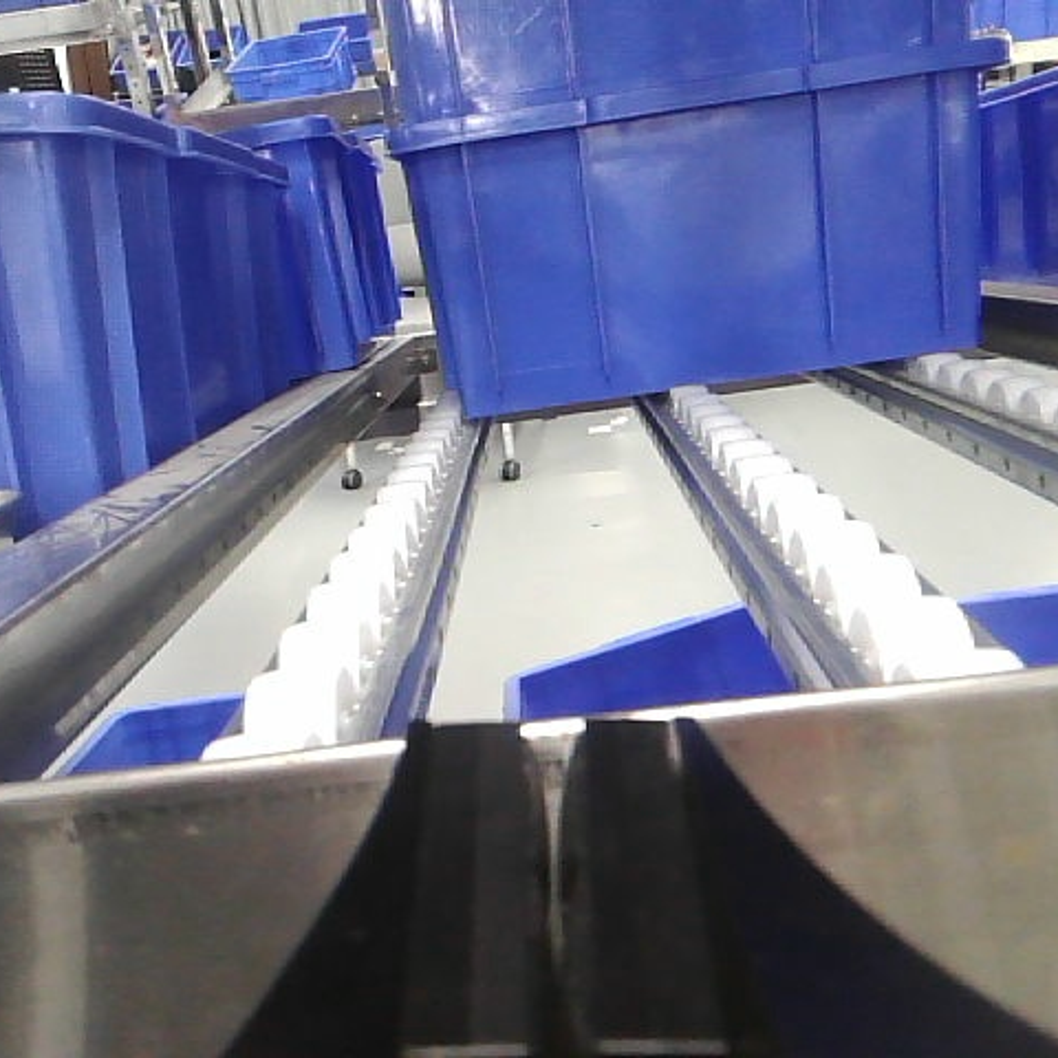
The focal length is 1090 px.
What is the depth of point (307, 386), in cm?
85.0
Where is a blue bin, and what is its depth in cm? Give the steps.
Pixel: (7, 342)
Opposite edges: (12, 95), (12, 486)
Apparent size = 486 - 95 = 391 px
Physical size ~ 15.1 cm
Depth = focal length * physical size / apparent size = 1090 * 15.1 / 391 = 42.1 cm
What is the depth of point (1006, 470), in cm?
54.0
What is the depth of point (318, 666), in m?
0.29
